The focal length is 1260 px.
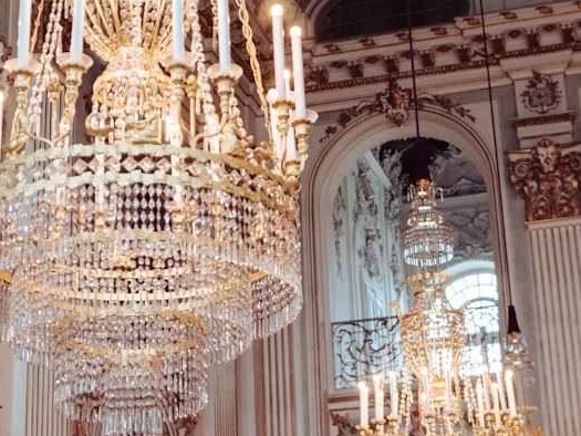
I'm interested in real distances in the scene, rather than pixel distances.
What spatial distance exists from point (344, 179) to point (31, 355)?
32.5 feet

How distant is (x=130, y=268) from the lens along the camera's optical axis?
18.4ft

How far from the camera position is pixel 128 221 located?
482cm

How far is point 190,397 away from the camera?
240 inches

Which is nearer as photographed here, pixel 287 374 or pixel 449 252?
pixel 449 252

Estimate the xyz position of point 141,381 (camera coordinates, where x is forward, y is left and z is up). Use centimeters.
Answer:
(580, 68, -75)

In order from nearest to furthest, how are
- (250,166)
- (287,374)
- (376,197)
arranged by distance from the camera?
1. (250,166)
2. (287,374)
3. (376,197)

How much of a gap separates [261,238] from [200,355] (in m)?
1.03

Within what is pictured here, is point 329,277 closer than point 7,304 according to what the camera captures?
No

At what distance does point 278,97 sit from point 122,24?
3.20ft

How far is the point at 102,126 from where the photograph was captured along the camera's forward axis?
4729mm

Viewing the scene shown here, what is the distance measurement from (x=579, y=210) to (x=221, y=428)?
3.96m

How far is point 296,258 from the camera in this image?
527cm

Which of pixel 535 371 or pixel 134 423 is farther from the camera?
pixel 535 371

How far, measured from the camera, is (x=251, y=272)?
5.49 metres

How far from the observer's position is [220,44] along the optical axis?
466 centimetres

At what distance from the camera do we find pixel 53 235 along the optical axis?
191 inches

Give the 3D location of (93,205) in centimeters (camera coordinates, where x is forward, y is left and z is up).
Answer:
(480, 75, 5)

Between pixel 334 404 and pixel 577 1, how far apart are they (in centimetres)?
456

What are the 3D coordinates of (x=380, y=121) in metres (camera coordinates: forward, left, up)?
(12.99, -0.93, 1.00)

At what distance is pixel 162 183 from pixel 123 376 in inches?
54.4

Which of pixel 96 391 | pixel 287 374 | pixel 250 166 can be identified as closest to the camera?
pixel 250 166

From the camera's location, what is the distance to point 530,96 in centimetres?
1253
